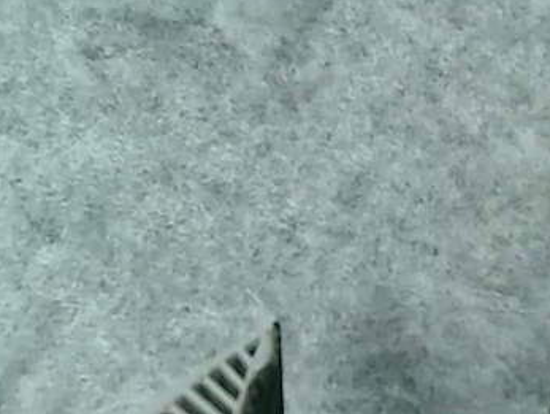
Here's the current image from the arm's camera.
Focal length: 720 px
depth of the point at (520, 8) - 6.3 in
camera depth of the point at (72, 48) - 6.4 in
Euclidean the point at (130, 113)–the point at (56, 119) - 0.6 in
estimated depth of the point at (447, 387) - 5.5 in
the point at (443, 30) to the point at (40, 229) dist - 3.8 in
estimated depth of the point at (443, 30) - 6.3 in
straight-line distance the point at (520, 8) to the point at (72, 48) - 3.9 in
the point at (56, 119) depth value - 6.3 in
